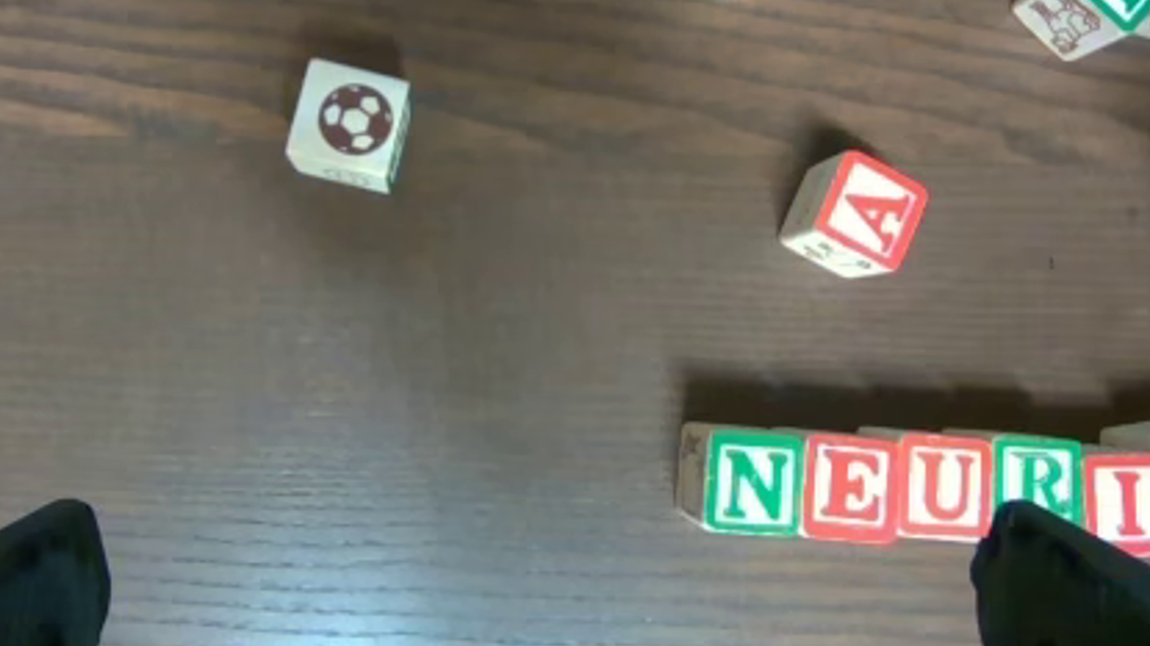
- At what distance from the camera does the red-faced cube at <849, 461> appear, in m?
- 0.267 metres
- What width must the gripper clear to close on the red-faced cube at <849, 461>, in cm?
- 2.9 centimetres
